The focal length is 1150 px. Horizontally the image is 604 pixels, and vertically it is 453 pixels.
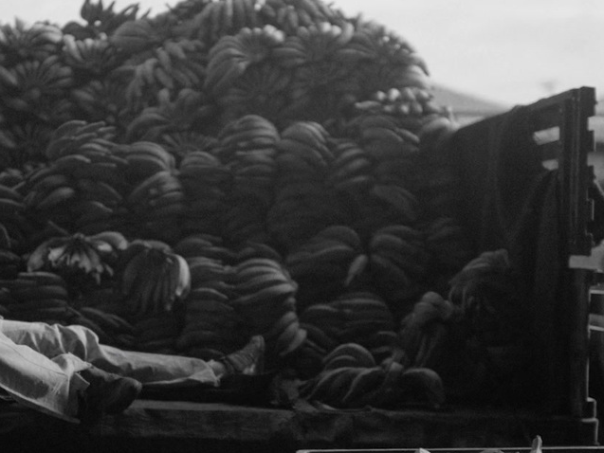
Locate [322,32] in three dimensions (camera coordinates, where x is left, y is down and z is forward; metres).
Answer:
(-0.10, -1.00, 5.93)

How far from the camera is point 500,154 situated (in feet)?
15.6

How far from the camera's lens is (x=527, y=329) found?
169 inches

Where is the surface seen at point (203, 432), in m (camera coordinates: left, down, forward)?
(0.31, 0.66, 3.63)

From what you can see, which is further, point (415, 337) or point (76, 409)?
point (415, 337)

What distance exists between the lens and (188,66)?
5.94 metres

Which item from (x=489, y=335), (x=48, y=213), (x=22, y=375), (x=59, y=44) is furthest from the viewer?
(x=59, y=44)

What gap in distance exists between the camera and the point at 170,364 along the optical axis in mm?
4192

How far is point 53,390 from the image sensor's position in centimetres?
360

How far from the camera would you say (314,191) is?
208 inches

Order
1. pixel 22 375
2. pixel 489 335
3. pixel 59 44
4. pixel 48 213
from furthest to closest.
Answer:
pixel 59 44 > pixel 48 213 > pixel 489 335 > pixel 22 375

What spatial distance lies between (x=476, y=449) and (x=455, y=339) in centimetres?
65

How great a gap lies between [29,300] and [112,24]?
87.3 inches

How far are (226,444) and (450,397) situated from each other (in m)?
0.90

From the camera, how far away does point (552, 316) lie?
4048mm

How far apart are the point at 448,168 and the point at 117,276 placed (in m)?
1.62

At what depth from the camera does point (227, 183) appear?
5.32 m

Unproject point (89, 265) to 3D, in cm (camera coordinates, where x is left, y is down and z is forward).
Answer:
(90, 17, 479)

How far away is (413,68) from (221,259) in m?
1.53

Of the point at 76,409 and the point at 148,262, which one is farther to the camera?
the point at 148,262

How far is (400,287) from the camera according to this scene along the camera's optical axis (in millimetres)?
4946

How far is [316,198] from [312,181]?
98 millimetres

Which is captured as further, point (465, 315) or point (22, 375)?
point (465, 315)
